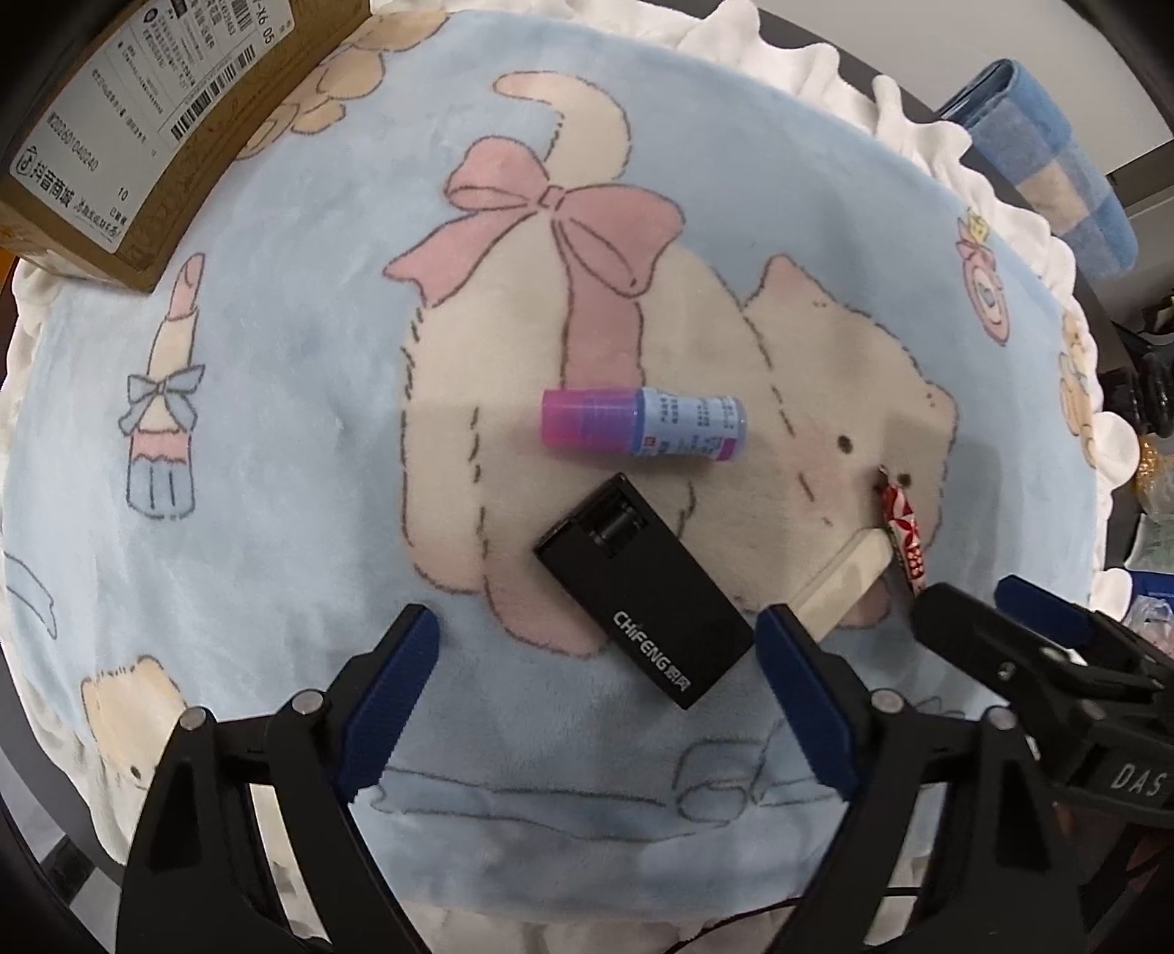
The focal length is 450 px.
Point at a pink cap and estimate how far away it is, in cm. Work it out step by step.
Pixel: (590, 421)
Endpoints: (541, 421), (637, 421)
Apparent size = 637 - 541 = 96 px
Physical size ~ 2.5 cm
Distance from the camera = focal length * physical size / apparent size = 450 * 2.5 / 96 = 11.7 cm
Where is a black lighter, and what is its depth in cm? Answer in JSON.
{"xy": [645, 591], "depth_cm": 12.0}
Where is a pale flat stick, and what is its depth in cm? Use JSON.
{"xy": [843, 580], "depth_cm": 13.2}
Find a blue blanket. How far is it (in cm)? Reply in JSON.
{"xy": [243, 412], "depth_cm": 10.8}
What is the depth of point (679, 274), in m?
0.138
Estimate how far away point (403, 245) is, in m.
0.122
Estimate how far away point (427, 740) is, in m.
0.113
